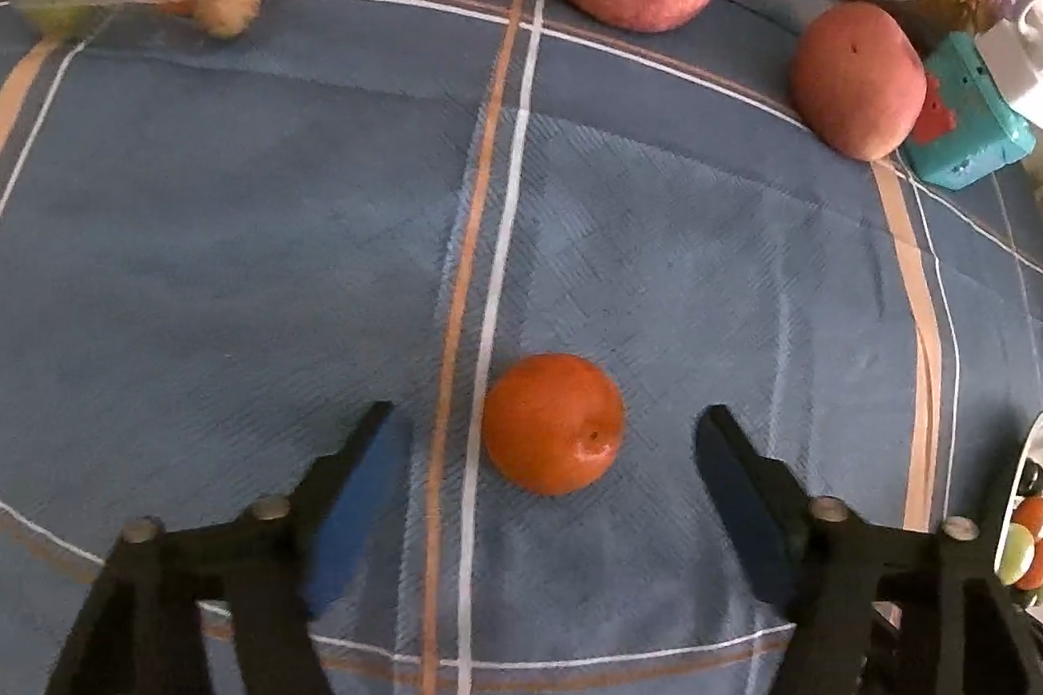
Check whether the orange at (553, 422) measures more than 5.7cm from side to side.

No.

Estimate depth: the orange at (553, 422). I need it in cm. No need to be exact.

11cm.

